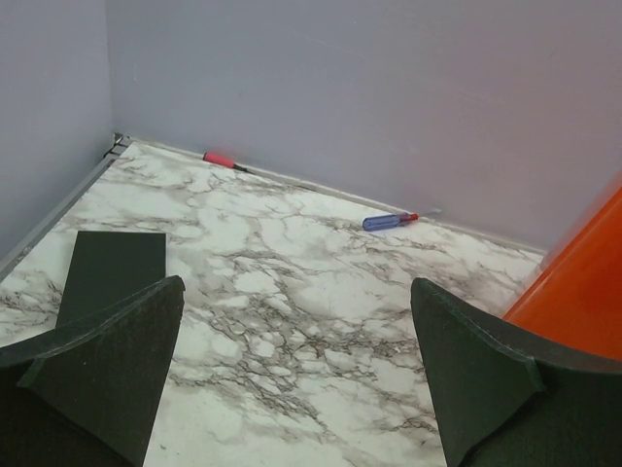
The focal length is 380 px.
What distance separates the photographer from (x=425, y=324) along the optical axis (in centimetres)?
13.1

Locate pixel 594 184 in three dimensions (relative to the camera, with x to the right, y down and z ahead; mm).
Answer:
(511, -98, 687)

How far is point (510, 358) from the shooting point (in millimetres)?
75

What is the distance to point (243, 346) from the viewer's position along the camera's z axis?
0.430m

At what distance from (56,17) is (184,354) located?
0.435 metres

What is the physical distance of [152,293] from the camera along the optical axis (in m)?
0.123

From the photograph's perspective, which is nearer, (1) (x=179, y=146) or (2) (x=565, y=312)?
(2) (x=565, y=312)

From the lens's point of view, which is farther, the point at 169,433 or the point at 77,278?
the point at 77,278

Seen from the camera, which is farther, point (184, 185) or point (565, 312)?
point (184, 185)

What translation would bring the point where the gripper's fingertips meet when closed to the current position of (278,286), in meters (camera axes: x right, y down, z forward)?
(-0.041, 0.046, 0.361)

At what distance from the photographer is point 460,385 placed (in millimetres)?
101

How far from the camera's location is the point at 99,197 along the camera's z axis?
1.761 feet

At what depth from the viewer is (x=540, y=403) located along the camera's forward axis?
0.215 ft

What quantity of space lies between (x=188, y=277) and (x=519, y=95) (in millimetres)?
571

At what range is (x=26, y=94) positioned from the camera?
44.3cm

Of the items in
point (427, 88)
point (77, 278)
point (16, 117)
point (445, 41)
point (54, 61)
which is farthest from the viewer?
point (427, 88)

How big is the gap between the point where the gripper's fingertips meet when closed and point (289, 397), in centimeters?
29.4

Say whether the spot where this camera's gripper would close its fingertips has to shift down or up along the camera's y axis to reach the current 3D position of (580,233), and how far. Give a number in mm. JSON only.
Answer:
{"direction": "up", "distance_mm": 24}

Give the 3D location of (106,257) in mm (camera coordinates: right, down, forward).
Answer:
(-240, 22, 438)

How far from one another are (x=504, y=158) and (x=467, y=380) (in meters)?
0.669

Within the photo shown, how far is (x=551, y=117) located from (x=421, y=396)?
495 millimetres

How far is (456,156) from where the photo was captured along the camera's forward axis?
2.214 ft

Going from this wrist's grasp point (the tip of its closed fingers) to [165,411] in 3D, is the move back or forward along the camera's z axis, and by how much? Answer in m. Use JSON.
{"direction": "forward", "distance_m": 0.208}

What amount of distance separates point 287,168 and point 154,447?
0.504 m

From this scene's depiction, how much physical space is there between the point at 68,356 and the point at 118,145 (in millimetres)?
691

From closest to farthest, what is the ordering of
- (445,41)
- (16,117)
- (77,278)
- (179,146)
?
(77,278), (16,117), (445,41), (179,146)

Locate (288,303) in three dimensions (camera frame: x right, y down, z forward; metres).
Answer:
(-0.034, 0.084, 0.495)
